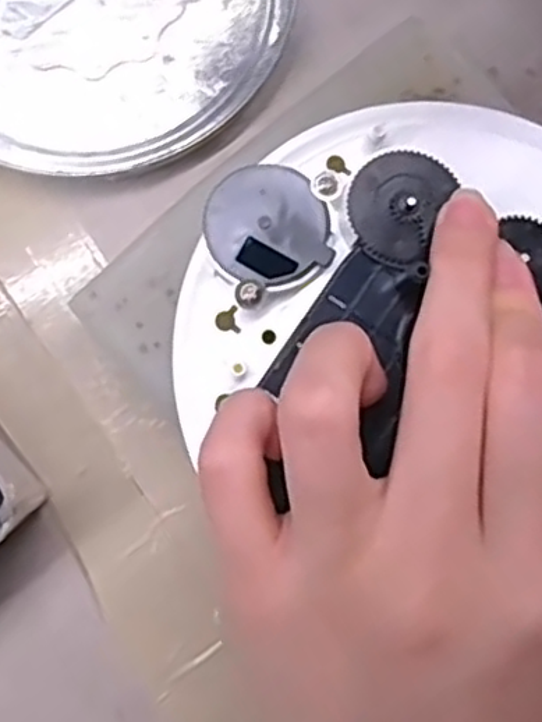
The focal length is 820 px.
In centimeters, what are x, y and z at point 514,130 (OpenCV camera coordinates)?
(6.2, -5.9, 20.6)

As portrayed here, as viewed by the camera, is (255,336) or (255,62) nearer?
(255,336)

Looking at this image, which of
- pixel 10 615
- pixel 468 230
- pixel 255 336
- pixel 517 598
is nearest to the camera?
pixel 517 598

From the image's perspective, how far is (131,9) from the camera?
9.54 inches

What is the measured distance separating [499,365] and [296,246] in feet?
0.187

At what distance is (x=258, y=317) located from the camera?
199mm

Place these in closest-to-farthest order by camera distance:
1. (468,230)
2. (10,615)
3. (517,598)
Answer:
(517,598) < (468,230) < (10,615)

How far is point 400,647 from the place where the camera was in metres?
0.154

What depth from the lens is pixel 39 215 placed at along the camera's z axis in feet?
0.777

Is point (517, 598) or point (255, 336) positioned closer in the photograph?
point (517, 598)

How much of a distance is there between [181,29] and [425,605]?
0.179 metres

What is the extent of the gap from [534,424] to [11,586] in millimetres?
146

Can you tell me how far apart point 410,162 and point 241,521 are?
0.090 meters

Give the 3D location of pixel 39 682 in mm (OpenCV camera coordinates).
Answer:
(-61, 82, 230)

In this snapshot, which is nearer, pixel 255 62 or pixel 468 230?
pixel 468 230

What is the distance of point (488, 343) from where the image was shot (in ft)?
0.526

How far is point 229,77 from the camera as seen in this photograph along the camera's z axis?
0.242 meters

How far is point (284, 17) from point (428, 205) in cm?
9.7

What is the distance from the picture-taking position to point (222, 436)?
6.40 inches

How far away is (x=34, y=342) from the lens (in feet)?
0.766

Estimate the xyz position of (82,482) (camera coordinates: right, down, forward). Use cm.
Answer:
(-5.2, 3.2, 23.3)

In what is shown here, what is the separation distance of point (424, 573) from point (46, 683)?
0.126 m

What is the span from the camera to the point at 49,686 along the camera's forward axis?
0.230m
